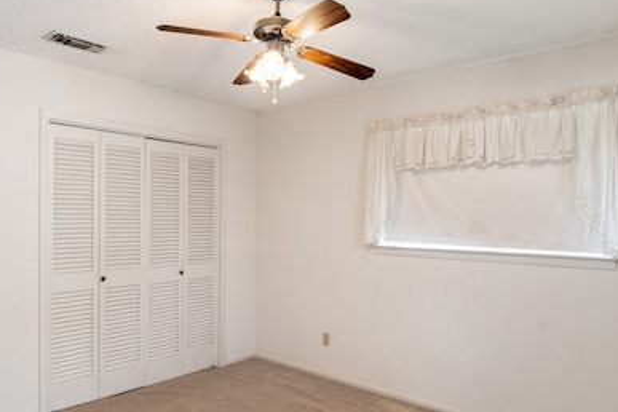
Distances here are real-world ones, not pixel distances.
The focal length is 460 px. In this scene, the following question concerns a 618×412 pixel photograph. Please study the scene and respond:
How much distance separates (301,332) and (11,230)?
2.44m

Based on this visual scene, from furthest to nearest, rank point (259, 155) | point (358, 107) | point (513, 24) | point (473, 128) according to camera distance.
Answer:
1. point (259, 155)
2. point (358, 107)
3. point (473, 128)
4. point (513, 24)

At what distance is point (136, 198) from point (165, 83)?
3.06 ft

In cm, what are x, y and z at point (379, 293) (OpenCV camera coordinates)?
(54, 69, 366)

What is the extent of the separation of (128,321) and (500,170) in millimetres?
2918

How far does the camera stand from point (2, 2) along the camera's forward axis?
219 centimetres

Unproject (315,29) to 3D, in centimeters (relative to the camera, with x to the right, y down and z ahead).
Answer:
(2, -72, 190)

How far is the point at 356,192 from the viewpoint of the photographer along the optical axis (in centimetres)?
383

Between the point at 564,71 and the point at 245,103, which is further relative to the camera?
the point at 245,103

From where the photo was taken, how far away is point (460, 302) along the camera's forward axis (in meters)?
3.24

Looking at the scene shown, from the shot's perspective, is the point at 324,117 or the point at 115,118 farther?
the point at 324,117

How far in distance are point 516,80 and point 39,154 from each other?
10.4 ft

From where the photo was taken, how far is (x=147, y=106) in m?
3.60

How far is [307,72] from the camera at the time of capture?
11.1ft

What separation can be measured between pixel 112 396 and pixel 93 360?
328mm

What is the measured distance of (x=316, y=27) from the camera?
1.90m

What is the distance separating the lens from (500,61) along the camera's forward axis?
3137 mm

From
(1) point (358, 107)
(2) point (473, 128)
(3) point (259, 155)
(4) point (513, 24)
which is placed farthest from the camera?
(3) point (259, 155)

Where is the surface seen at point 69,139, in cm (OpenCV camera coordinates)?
(-169, -46, 316)

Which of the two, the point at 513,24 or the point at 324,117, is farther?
the point at 324,117

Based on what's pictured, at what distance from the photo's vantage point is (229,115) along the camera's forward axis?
14.0ft

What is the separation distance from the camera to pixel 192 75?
3.39 metres

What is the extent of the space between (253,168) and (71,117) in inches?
70.5
